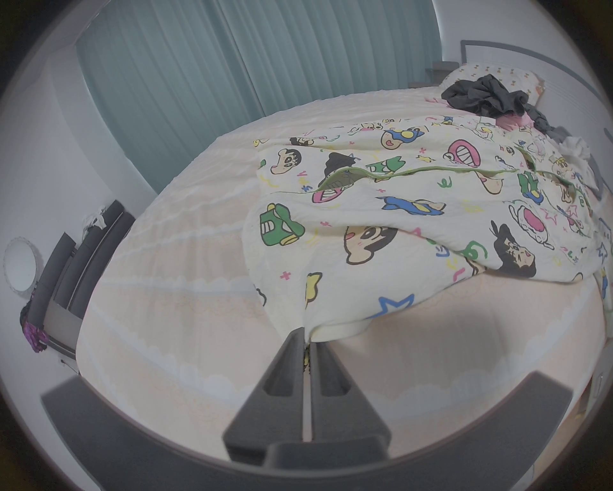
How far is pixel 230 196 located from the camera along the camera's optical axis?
23.5 centimetres

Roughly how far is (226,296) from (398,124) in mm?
364

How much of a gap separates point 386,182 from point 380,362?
138 millimetres

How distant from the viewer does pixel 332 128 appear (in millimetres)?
251

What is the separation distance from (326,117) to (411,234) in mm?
492

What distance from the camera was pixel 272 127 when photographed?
1.726ft

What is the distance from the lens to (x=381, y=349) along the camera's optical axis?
0.229ft

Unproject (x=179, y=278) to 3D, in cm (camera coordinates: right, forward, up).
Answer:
(-14.0, 15.6, -3.6)

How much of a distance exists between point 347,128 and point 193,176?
47.2 centimetres

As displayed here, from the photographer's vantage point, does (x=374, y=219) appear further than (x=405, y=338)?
Yes

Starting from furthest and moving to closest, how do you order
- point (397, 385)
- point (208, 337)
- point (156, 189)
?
point (156, 189), point (208, 337), point (397, 385)

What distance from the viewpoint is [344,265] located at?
0.287 feet

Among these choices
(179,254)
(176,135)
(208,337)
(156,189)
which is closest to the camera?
(208,337)

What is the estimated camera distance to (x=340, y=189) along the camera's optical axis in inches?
5.81

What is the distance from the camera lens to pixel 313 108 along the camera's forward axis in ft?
2.141

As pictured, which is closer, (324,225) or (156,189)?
(324,225)

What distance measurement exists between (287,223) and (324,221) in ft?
0.102

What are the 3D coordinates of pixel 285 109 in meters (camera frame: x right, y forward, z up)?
(-0.171, 1.137, 1.134)

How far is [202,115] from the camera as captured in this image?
1.080 m

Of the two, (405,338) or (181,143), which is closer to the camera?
(405,338)

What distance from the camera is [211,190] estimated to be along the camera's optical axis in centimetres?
28.4

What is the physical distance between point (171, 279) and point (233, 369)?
5.51 inches

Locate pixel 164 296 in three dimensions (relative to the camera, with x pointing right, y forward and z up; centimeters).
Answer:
(-15.6, 14.5, -5.6)
